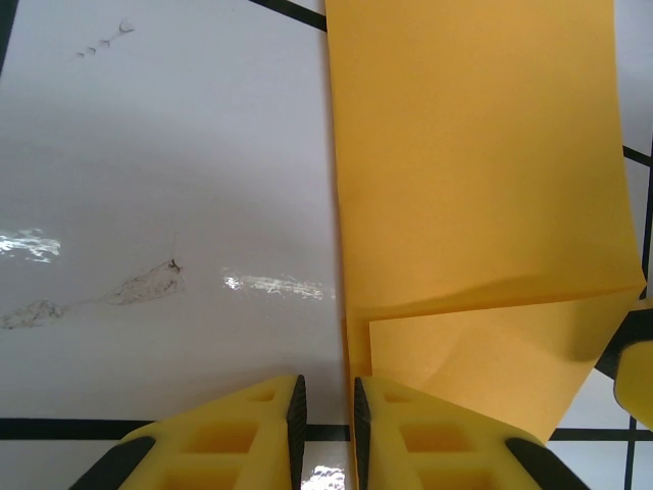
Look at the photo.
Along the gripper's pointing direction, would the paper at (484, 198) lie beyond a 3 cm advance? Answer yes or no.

Yes.

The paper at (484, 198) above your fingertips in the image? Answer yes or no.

Yes.

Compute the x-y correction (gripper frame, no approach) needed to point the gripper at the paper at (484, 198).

Right: 4.5 cm, up: 3.3 cm.

